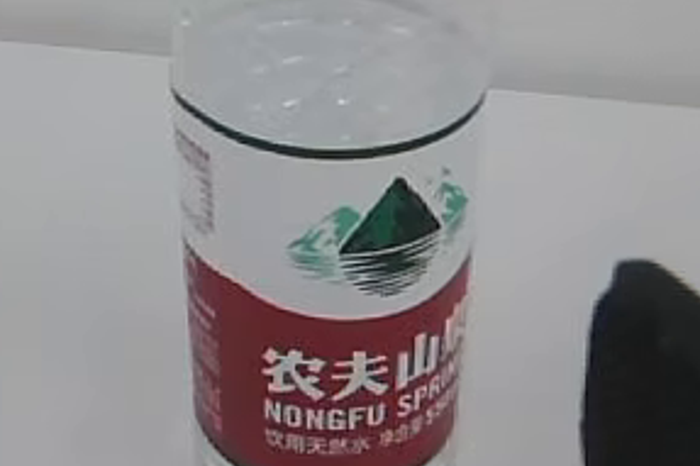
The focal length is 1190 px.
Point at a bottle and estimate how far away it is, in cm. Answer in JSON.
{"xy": [328, 40], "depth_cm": 21.3}
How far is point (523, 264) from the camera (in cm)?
38.8
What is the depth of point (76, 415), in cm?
33.3
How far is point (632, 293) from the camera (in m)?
0.105
